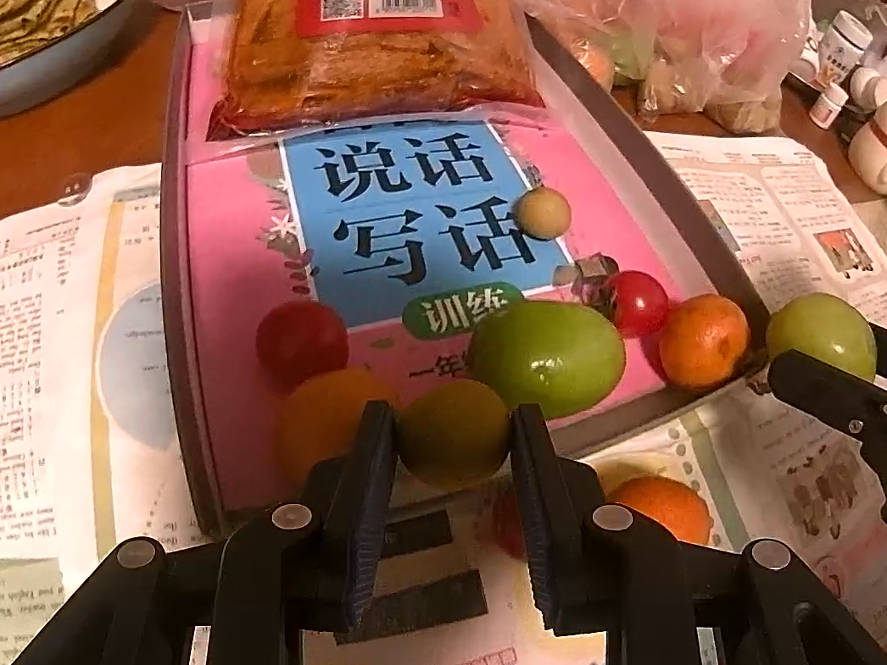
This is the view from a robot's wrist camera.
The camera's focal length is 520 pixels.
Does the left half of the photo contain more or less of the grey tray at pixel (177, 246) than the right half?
more
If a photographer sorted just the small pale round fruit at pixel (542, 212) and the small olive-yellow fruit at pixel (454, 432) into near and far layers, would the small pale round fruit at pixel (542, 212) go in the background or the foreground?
the background
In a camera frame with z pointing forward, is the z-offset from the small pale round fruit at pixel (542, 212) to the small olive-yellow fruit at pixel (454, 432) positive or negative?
negative
